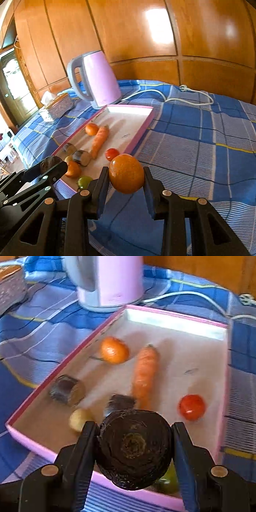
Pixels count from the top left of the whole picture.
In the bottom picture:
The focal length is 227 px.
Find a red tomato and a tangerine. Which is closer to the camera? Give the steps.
Red tomato: pixel (191, 406), depth ~ 22.2 cm
Tangerine: pixel (114, 350), depth ~ 28.7 cm
Depths: 22.2 < 28.7
Answer: red tomato
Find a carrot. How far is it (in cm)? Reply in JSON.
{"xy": [145, 371], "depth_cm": 26.0}
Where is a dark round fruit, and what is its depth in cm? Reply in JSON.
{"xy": [134, 450], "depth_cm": 10.1}
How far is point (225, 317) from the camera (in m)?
0.409
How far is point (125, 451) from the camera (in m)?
0.101
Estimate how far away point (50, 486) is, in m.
0.069
